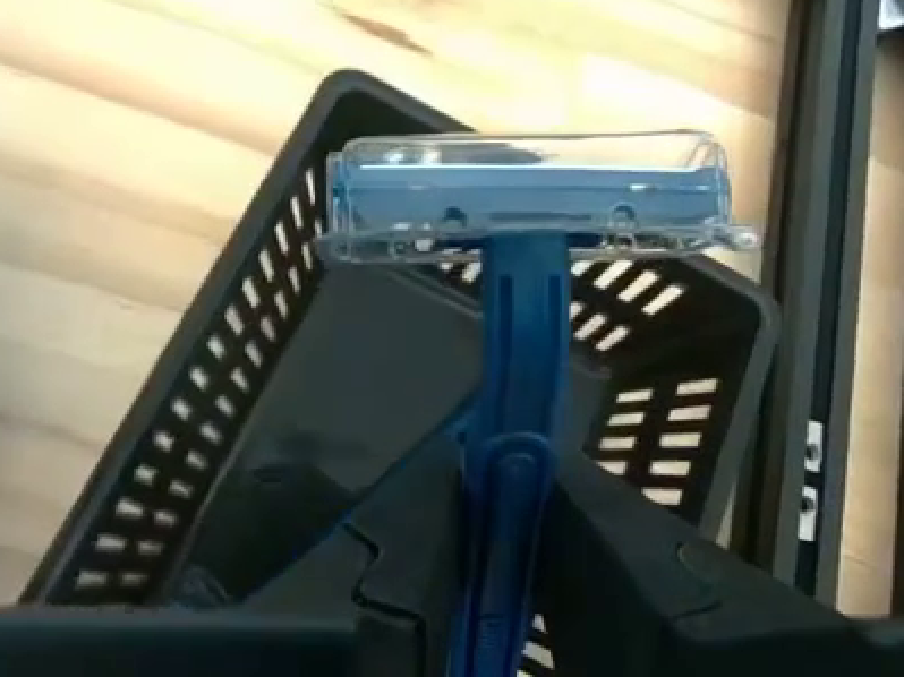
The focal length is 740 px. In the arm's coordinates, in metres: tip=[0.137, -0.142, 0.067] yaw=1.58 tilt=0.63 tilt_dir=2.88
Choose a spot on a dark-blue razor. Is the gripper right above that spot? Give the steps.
Dark-blue razor: pixel (513, 266)
Going straight down, the gripper lands at: (413, 486)
Error right in the picture ≈ -0.011 m (measured parallel to the ground, though from here the point appears right of the landing spot)
Error up in the picture ≈ 0.017 m
Picture right, in the arm's axes = (cos(yaw), sin(yaw)) = (cos(1.58), sin(1.58)) = (-0.009, 1.000)
Picture up, in the arm's axes = (-sin(yaw), cos(yaw)) = (-1.000, -0.009)
Move = error right × picture right + error up × picture up = -0.011 × (-0.009, 1.000) + 0.017 × (-1.000, -0.009) = (-0.017, -0.011) m
Goal = tip + move = (0.137, -0.142) + (-0.017, -0.011) = (0.120, -0.153) m
Length of the move = √((-0.017)² + (-0.011)²) = 0.02025 m
Lined up (within 0.02 m)? 0.02025 ≥ 0.02, so no
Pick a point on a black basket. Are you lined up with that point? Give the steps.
Black basket: pixel (284, 458)
Going straight down, the gripper lands at: (413, 486)
Error right in the picture ≈ -0.033 m
Error up in the picture ≈ 0.006 m
Picture right, in the arm's axes = (cos(yaw), sin(yaw)) = (cos(1.58), sin(1.58)) = (-0.009, 1.000)
Picture up, in the arm's axes = (-sin(yaw), cos(yaw)) = (-1.000, -0.009)
Move = error right × picture right + error up × picture up = -0.033 × (-0.009, 1.000) + 0.006 × (-1.000, -0.009) = (-0.006, -0.033) m
Goal = tip + move = (0.137, -0.142) + (-0.006, -0.033) = (0.131, -0.175) m
Length of the move = √((-0.006)² + (-0.033)²) = 0.034 m
Lined up (within 0.02 m)? 0.034 ≥ 0.02, so no
